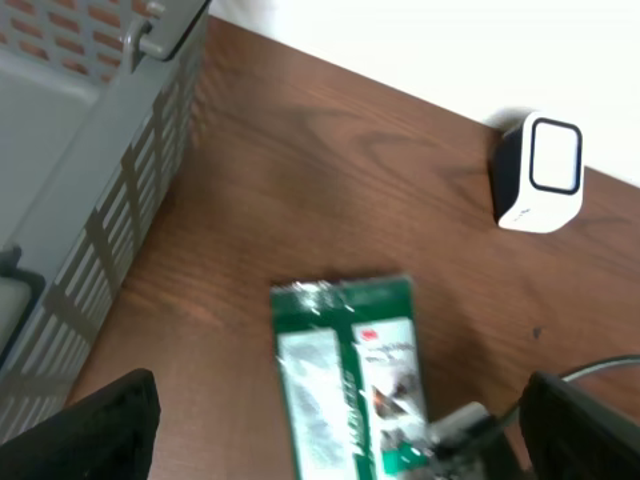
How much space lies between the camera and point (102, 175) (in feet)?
0.725

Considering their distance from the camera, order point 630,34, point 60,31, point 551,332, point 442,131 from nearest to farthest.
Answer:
point 60,31 < point 630,34 < point 551,332 < point 442,131

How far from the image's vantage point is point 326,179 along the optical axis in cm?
48.7

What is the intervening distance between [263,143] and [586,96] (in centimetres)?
38.7

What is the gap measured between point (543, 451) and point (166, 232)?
39.0 cm

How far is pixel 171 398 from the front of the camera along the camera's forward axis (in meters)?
0.370

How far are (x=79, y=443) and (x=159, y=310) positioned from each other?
342 millimetres

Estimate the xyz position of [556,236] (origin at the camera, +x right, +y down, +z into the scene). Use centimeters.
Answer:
(30.6, -0.4, 54.5)

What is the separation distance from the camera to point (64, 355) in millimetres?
267

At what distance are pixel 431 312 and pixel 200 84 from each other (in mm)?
359

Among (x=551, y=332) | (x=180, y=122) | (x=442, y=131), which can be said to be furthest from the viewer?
(x=442, y=131)

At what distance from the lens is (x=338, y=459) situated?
14.87 inches

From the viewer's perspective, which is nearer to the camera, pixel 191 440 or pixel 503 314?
pixel 191 440

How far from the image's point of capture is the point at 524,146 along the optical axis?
18.82 inches

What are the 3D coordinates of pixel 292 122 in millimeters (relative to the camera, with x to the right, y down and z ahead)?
(-31, -137, 504)

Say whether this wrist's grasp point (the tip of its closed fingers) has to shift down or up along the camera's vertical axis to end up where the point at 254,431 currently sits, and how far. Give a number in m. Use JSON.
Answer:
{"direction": "down", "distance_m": 0.132}

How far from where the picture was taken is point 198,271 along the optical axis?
415 mm

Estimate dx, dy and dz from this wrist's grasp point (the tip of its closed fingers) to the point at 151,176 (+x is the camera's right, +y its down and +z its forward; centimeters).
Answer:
(-12.2, -7.9, 21.6)

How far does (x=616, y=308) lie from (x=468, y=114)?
314 millimetres

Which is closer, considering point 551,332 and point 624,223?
point 551,332

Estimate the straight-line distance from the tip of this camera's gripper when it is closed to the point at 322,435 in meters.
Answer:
0.318

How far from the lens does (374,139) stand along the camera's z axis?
0.525m

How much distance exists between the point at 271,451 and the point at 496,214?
369 millimetres

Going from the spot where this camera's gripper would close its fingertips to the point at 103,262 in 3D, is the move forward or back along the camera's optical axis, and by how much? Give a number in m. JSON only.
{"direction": "forward", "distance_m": 0.173}

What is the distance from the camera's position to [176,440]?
360mm

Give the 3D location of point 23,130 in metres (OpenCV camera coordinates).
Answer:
(-0.275, -0.102, 0.409)

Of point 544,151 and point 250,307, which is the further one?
point 544,151
